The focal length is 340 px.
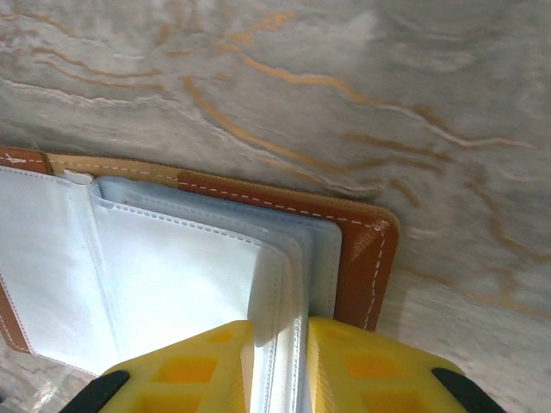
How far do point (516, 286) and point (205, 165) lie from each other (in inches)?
3.10

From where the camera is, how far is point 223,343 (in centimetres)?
7.5

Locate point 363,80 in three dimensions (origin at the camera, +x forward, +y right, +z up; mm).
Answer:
(66, 17, 25)

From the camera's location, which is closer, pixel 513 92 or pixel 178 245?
pixel 513 92

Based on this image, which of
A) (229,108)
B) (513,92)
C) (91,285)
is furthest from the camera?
(91,285)

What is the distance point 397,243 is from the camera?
0.078 metres

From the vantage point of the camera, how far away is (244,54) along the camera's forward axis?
72mm

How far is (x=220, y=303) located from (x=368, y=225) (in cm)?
4.6

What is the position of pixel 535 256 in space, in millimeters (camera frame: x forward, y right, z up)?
(69, 54, -10)

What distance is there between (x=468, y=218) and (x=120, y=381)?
0.248 ft

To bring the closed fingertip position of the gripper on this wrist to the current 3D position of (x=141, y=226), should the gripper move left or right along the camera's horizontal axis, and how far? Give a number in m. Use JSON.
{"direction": "left", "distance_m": 0.038}

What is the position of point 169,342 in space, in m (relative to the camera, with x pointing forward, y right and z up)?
(0.111, -0.036, -0.045)

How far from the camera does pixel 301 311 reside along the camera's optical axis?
0.084m

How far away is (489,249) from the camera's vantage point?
0.236 feet

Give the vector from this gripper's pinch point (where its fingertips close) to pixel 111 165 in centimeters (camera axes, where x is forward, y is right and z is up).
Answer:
(0.2, -4.8, 4.7)

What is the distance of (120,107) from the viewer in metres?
0.090

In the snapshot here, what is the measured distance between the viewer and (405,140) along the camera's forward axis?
0.068 m

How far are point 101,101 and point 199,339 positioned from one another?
2.69 inches

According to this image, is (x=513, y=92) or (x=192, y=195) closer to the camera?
(x=513, y=92)

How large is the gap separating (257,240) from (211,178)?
0.069 feet

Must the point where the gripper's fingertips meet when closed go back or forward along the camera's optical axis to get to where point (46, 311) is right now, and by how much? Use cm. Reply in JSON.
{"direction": "forward", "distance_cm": 3.7}

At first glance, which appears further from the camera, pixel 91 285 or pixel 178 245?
pixel 91 285

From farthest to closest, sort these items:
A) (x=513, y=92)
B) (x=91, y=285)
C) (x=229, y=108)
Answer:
(x=91, y=285), (x=229, y=108), (x=513, y=92)

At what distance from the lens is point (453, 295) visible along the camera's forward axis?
80 millimetres

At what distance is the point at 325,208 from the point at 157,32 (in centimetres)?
5.6

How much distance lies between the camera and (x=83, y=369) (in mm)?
141

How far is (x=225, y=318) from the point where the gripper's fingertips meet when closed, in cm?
1.6
